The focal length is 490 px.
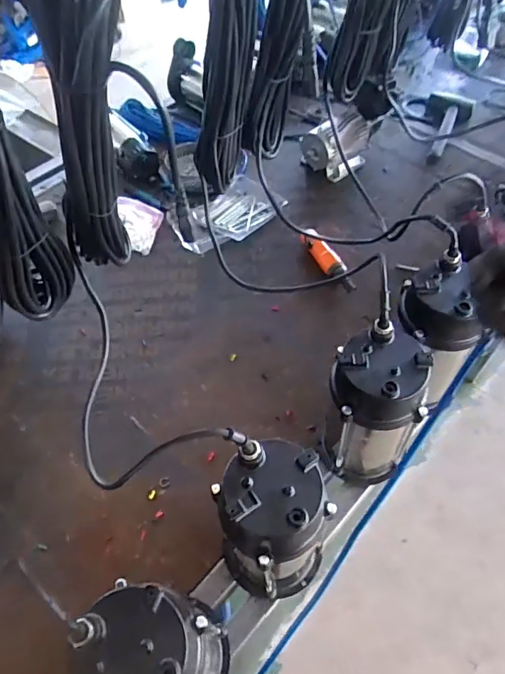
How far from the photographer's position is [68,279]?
0.577 m

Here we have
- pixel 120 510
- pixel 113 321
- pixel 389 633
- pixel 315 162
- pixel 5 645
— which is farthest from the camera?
pixel 389 633

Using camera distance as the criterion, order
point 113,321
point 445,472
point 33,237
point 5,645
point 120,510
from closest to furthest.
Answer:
point 33,237, point 5,645, point 120,510, point 113,321, point 445,472

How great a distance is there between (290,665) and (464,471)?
0.771 metres

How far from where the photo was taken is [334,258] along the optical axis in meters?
1.033

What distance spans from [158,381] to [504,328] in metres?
0.610

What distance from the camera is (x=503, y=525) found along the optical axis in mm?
1446

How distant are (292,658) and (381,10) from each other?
1.426 metres

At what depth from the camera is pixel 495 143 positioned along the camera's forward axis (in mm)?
1324

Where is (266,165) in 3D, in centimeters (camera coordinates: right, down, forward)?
(3.6, -43.8, 126.2)

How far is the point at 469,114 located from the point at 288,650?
151.8 cm

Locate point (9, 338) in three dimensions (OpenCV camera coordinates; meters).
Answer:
(-0.472, 0.002, 0.954)

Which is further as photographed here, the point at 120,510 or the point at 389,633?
the point at 389,633

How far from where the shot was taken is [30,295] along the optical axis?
0.536 metres

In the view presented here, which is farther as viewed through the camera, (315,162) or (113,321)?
(315,162)

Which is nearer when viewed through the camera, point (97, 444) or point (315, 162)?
point (97, 444)

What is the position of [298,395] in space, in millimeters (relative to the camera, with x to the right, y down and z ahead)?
(81, 103, 863)

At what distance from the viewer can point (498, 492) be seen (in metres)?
1.504

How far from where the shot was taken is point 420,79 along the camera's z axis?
1444mm

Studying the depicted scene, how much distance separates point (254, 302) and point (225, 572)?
20.04 inches

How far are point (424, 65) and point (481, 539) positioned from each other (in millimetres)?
1442

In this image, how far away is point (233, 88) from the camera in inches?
22.62

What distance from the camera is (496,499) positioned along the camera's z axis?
1.496 metres
